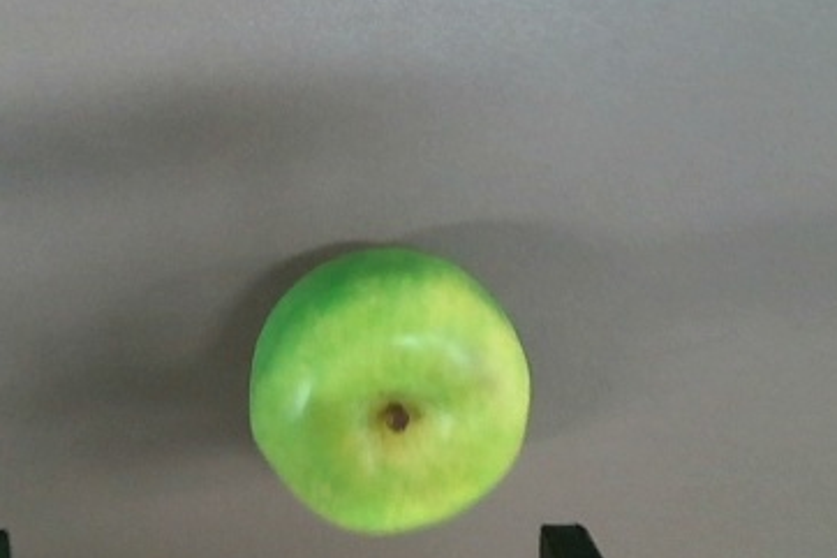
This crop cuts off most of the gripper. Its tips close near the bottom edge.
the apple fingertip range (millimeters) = 88
